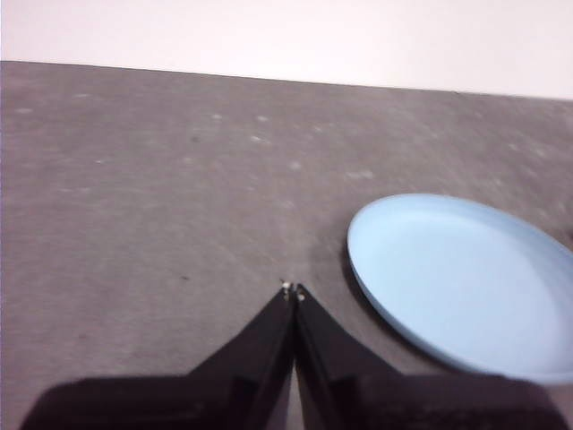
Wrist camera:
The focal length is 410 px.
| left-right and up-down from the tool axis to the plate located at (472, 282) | 0.146 m to the right, then 0.096 m down. |
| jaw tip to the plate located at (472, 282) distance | 0.249 m. |
